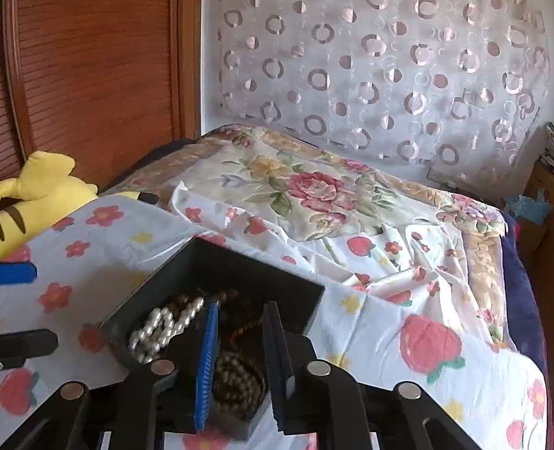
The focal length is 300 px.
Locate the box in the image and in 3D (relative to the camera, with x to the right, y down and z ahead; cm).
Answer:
(250, 271), at (-2.2, 4.0, 25.1)

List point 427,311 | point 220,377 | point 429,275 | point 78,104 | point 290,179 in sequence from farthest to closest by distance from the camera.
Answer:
1. point 290,179
2. point 78,104
3. point 429,275
4. point 427,311
5. point 220,377

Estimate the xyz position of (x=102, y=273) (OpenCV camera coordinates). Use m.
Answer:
(-0.192, 0.053, 0.285)

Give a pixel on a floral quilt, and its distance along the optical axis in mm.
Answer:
[314,192], 1017 mm

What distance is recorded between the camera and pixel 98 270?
288mm

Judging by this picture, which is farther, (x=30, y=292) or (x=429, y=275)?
(x=429, y=275)

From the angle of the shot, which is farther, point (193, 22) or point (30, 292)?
point (193, 22)

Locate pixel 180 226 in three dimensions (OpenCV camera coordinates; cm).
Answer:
(-12.3, 0.2, 36.6)

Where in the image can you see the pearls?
(165, 326)

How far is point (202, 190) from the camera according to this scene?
2.948 ft

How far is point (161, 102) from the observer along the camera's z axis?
1.092 metres

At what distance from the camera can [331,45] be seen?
5.299 ft

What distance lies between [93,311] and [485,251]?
1.085 m

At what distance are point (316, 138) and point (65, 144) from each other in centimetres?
161.0

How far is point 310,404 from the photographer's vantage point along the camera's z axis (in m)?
0.069

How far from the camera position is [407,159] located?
1.823 m

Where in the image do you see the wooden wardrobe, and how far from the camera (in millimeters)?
(73, 58), 631 millimeters

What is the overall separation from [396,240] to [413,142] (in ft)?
3.964

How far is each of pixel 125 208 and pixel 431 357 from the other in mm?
428

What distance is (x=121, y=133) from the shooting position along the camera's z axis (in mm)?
944

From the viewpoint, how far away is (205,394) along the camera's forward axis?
0.236 ft
